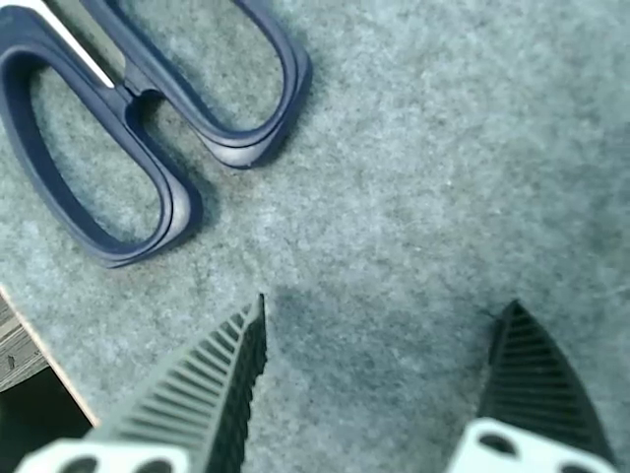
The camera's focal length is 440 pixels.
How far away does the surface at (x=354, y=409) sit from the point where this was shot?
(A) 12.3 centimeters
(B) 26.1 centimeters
A

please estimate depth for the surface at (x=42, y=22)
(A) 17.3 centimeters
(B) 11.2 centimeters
B

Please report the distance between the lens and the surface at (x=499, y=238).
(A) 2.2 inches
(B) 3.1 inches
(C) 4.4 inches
C

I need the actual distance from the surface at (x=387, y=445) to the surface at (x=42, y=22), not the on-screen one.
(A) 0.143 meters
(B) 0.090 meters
A

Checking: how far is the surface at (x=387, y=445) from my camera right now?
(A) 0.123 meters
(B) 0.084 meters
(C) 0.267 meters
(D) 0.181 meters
A

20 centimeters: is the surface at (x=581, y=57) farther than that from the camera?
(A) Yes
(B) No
B

